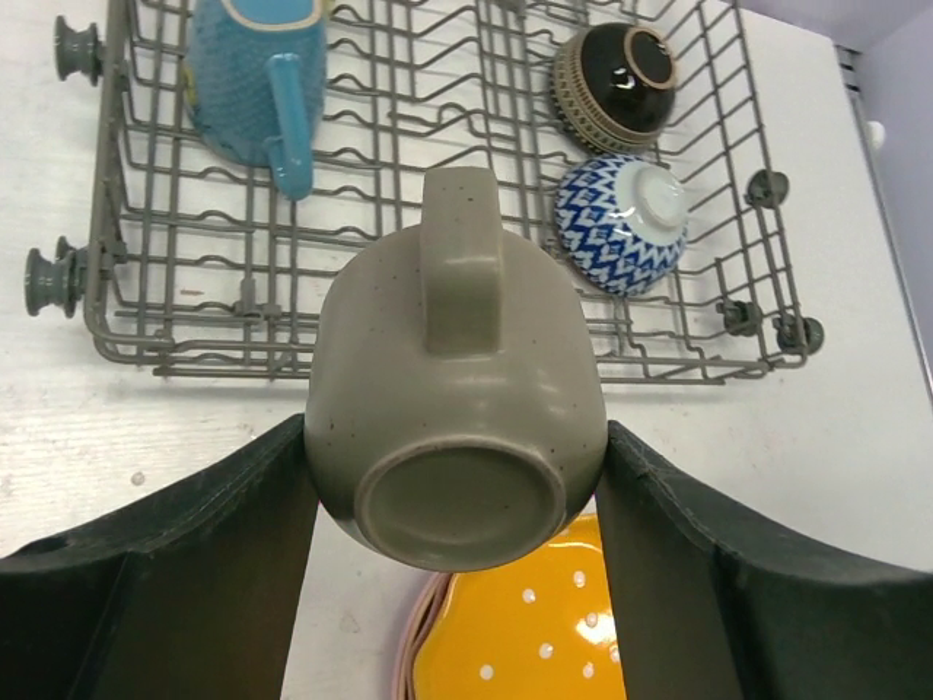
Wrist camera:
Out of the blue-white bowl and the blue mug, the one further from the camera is the blue-white bowl.
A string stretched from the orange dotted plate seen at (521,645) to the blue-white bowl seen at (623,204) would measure 30 cm.
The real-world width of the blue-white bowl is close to 10 cm.
